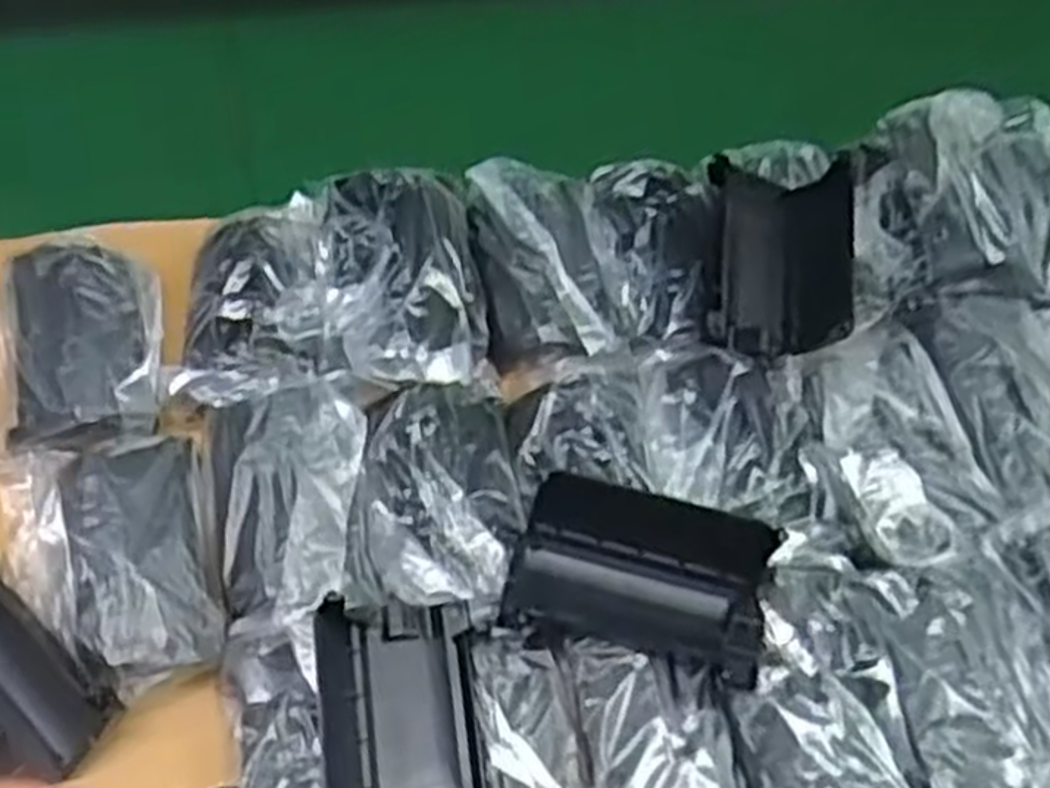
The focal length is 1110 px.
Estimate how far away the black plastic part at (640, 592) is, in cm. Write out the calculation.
Endpoints: (515, 547), (763, 613)
Actual span ≈ 7.4 cm
Span in pixels = sqrt((763 - 515)^2 + (613 - 547)^2) = 257 px
Depth = focal length * actual span / span in pixels = 1110 * 7.4 / 257 = 32.0 cm
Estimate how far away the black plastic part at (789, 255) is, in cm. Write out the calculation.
Endpoints: (753, 173), (753, 357)
Actual span ≈ 6.2 cm
Span in pixels = 357 - 173 = 184 px
Depth = focal length * actual span / span in pixels = 1110 * 6.2 / 184 = 37.4 cm
